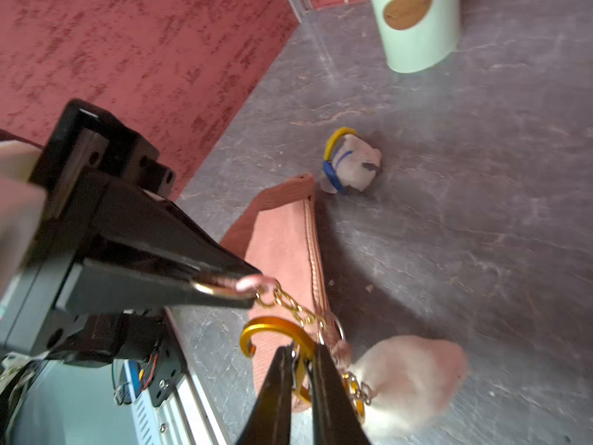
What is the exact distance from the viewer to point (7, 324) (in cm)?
9.4

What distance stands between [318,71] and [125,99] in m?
0.414

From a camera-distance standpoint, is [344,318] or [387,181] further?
[387,181]

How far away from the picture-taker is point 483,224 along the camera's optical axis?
25.0 centimetres

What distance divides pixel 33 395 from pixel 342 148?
2.806 ft

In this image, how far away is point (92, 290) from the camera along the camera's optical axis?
101 millimetres

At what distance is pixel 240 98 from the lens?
0.685 metres

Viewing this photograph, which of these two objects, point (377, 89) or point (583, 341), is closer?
point (583, 341)

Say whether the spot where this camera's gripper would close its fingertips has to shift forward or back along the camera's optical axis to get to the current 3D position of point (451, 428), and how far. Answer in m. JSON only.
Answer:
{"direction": "forward", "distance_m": 0.111}

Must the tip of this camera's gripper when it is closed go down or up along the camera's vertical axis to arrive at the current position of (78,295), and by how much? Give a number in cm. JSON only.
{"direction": "up", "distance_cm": 2.2}

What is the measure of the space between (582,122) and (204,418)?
0.529m

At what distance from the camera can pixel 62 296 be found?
9.8 centimetres

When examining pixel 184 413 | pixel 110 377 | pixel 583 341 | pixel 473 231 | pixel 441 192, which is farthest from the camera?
pixel 110 377

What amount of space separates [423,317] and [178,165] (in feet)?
2.082

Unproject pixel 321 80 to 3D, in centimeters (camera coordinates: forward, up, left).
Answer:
(49.2, 26.5, -5.1)

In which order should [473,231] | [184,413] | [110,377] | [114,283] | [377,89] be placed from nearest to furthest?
[114,283] → [473,231] → [184,413] → [377,89] → [110,377]

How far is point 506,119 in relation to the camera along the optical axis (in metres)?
0.276

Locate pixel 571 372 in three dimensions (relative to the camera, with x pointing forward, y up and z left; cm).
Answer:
(18.4, -10.4, -20.4)

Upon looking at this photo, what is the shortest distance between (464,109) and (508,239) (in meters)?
0.165

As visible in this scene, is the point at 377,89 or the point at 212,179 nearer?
the point at 377,89

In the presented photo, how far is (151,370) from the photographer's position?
40.3cm

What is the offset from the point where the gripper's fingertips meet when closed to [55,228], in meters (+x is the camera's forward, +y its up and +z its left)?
(0.003, 0.047, 0.096)

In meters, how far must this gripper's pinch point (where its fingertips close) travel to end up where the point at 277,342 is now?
0.209

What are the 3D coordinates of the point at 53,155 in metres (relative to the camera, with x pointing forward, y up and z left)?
(0.100, 0.025, 0.097)

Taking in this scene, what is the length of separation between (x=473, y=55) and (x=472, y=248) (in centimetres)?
25.8

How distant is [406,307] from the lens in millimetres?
258

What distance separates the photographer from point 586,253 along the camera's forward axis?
0.203m
